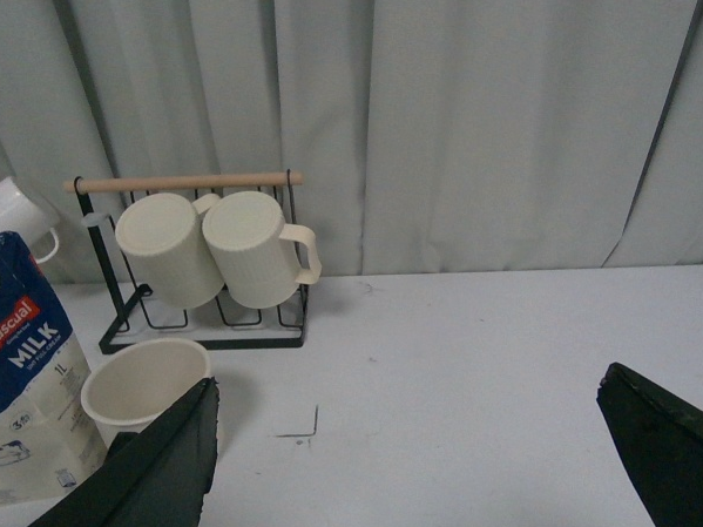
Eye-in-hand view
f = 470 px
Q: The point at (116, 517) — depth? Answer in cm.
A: 6.8 cm
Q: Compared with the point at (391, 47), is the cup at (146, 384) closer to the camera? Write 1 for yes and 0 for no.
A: 1
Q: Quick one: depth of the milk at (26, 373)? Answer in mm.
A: 303 mm
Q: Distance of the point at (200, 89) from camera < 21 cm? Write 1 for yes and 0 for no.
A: 0
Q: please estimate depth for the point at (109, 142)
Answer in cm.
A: 53.2 cm
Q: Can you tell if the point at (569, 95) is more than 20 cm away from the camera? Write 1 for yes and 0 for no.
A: 1
